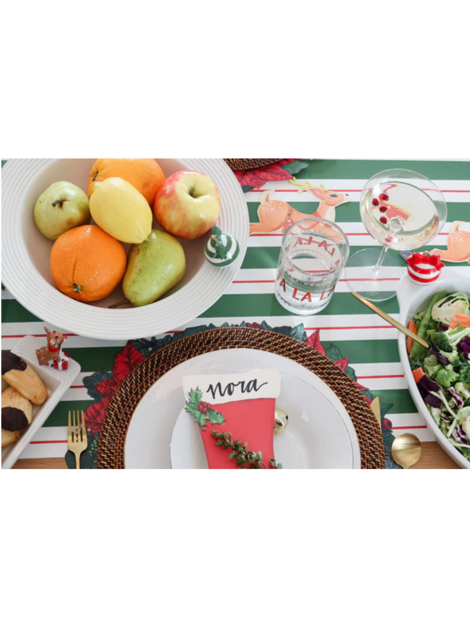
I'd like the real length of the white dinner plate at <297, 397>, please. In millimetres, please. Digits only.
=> 243
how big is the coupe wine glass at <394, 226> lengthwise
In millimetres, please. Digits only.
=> 165
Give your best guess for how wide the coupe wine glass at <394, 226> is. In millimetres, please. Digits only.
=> 92
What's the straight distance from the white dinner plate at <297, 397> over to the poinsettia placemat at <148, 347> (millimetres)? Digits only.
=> 185
